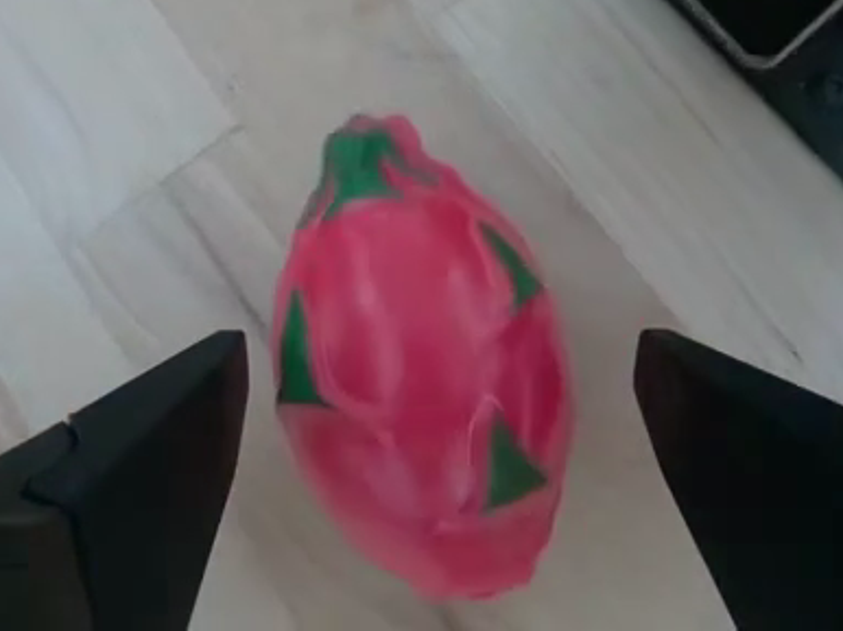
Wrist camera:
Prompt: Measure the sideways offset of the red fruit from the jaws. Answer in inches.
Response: Left 0.2 inches.

